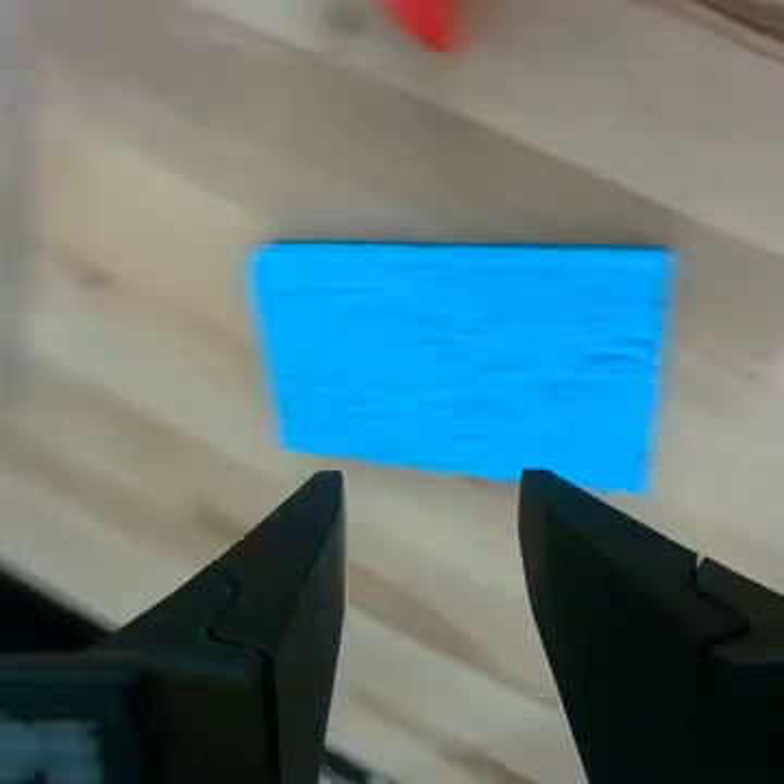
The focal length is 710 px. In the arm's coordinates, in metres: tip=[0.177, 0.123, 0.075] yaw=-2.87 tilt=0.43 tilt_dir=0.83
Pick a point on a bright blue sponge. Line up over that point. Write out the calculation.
Bright blue sponge: at (462, 356)
Going straight down, the gripper lands at: (540, 301)
Error right in the picture: about -0.017 m
Error up in the picture: about -0.018 m
Picture right, in the arm's axes = (cos(yaw), sin(yaw)) = (cos(-2.87), sin(-2.87)) = (-0.963, -0.268)
Picture up, in the arm's axes = (-sin(yaw), cos(yaw)) = (0.268, -0.963)
Move = error right * picture right + error up * picture up = -0.017 * (-0.963, -0.268) + (-0.018) * (0.268, -0.963) = (0.012, 0.022) m
New position = tip + move = (0.177, 0.123) + (0.012, 0.022) = (0.189, 0.145) m
Length of the move = sqrt(0.012^2 + 0.022^2) = 0.025 m
Lined up already (within 0.02 m)? 0.025 >= 0.02, so no
